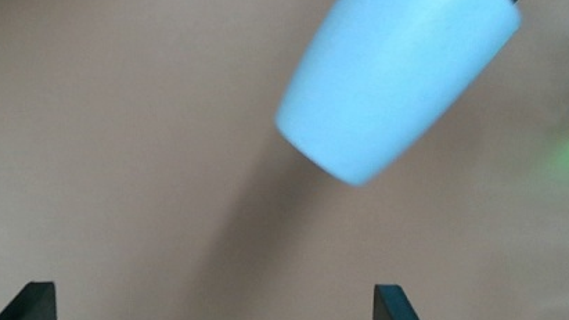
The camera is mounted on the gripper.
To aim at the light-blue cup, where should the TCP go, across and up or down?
It needs 0.086 m to the right and 0.086 m up.
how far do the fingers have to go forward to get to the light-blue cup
0.082 m.
